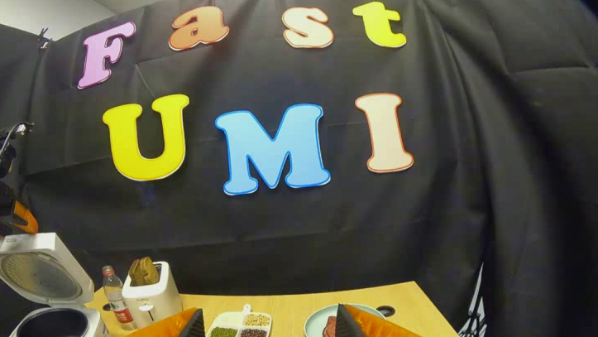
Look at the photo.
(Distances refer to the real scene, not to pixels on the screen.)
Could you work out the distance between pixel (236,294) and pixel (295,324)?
34.1 centimetres
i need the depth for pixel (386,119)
86.7 centimetres
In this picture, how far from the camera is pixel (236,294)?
81.9 centimetres
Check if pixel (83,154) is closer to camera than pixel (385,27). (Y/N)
Y
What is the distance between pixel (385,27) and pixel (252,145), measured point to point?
75.4 centimetres
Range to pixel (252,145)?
82.5 centimetres
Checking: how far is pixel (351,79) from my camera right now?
86.3 centimetres
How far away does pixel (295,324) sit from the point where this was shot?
56.3 centimetres
